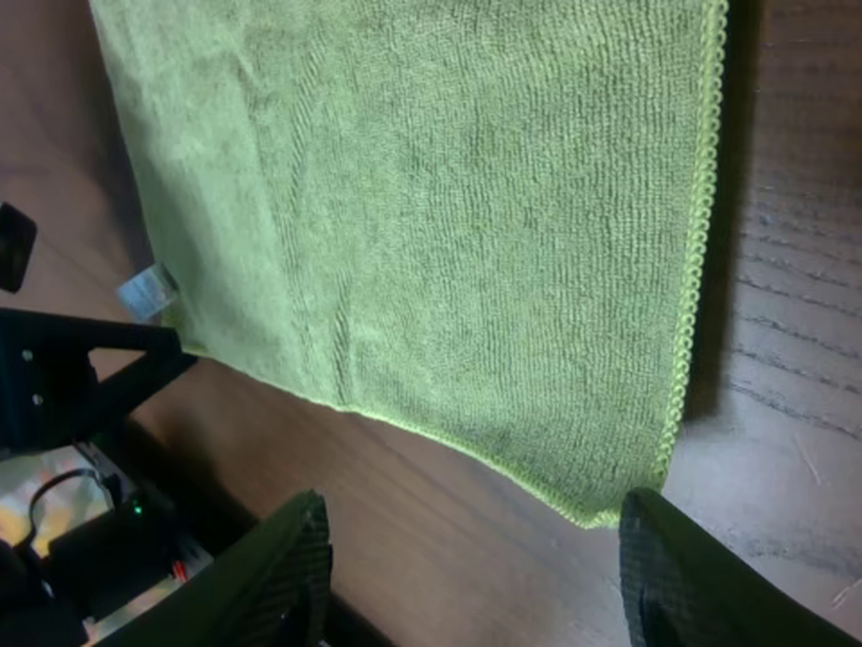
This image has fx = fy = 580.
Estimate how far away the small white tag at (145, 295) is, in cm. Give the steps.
Actual size ≈ 2.7 cm
Opposite edges: (126, 309), (169, 278)
Size in the image = √((169 - 126)² + (309 - 278)²) = 53 px
Distance from the camera = focal length · actual size / size in the image = 580 · 2.7 / 53 = 29.5 cm
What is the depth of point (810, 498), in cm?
14.2
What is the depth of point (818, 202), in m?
0.12
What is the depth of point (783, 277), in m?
0.13
